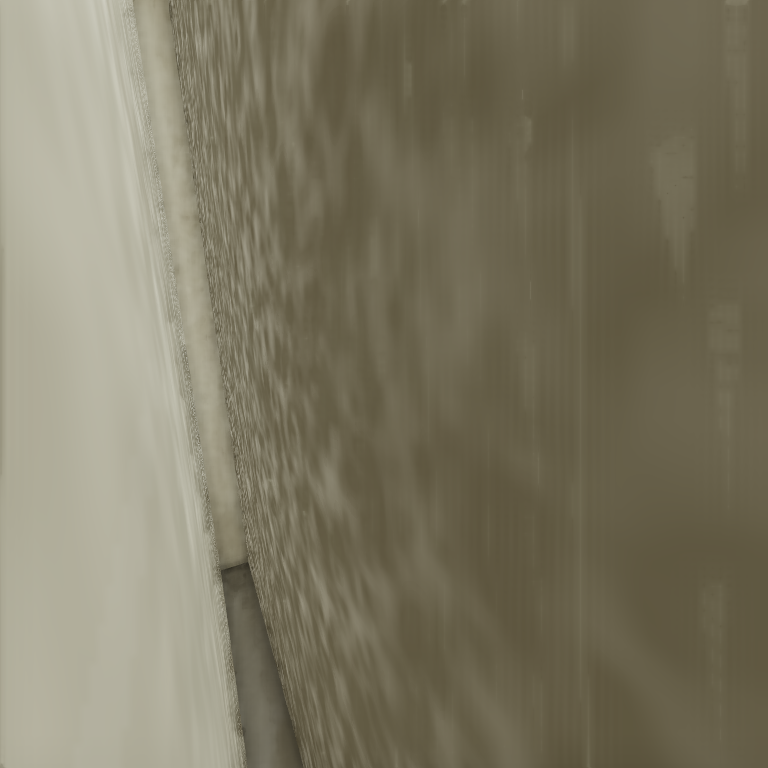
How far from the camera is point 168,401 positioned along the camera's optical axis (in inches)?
8.80

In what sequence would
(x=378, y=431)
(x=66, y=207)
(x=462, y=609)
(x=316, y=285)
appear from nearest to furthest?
(x=66, y=207)
(x=462, y=609)
(x=378, y=431)
(x=316, y=285)

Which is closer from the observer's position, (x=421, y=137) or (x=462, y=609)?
(x=421, y=137)

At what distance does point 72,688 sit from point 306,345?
14.63 inches

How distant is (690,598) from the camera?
0.101 metres

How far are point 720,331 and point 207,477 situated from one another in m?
1.907

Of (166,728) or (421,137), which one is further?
(421,137)

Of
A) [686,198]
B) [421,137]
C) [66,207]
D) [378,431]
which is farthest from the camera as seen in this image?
[378,431]

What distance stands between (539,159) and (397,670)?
333 millimetres

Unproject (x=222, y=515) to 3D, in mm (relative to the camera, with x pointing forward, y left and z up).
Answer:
(1786, 722, -588)

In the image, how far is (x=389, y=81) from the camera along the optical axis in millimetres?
195

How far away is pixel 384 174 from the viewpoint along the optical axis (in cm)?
21.2

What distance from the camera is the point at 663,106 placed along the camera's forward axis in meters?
0.092

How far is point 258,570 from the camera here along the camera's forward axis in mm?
1373

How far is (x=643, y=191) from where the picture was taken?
0.098m

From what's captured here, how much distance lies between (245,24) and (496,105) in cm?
47.8

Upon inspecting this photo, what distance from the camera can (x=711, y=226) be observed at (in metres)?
0.087

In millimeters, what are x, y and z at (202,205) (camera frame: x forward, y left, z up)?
(1377, 625, 615)

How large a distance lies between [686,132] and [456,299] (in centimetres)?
9.2

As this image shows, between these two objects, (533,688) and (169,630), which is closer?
(169,630)

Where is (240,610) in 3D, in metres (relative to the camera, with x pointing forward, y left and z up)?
(1.526, 0.548, -0.865)

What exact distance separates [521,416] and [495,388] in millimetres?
16

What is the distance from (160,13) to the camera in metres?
1.525
